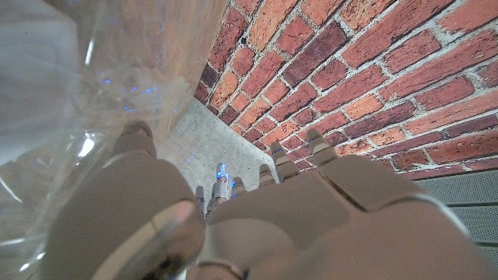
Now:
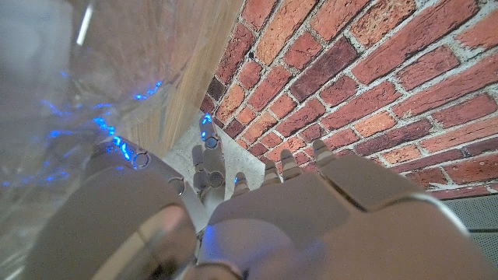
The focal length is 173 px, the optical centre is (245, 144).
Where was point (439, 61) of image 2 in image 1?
[422, 44]
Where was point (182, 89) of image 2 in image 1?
[176, 79]
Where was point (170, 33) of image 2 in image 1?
[164, 27]
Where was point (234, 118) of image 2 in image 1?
[228, 105]
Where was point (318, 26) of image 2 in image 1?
[309, 11]
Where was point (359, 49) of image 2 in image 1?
[348, 33]
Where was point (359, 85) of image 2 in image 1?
[348, 69]
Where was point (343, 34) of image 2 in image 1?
[333, 19]
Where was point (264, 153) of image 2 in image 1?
[259, 138]
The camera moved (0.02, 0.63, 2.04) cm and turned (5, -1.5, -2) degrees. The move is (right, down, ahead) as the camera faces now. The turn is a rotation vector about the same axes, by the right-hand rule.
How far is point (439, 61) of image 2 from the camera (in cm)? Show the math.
Match in image 1: (422, 44)
Lens distortion: small, but non-square pixels can throw off triangulation
Depth ≈ 33.2 cm
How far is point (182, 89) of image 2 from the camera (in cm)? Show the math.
Match in image 1: (176, 79)
Lens distortion: small, but non-square pixels can throw off triangulation
Depth ≈ 39.2 cm
